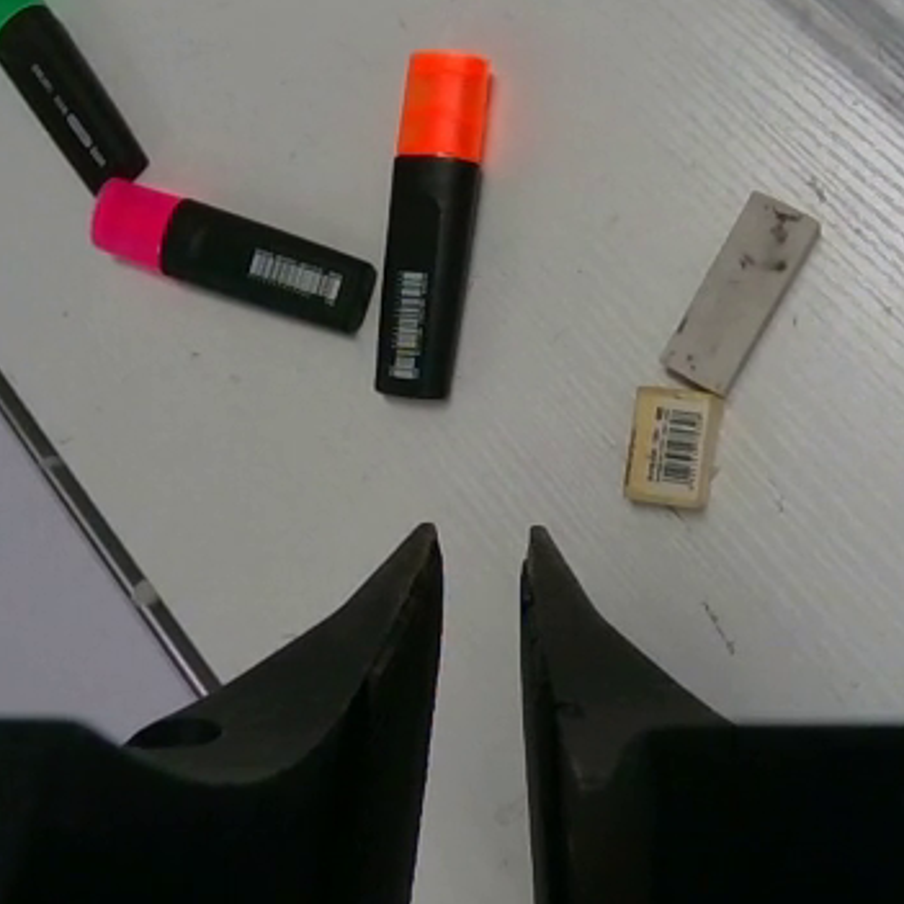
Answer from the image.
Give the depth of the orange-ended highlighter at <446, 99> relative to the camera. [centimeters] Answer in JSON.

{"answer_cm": 30.3}

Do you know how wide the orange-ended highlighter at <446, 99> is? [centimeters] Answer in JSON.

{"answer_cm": 2.5}

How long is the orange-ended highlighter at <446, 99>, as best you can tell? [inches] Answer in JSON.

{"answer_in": 4.1}

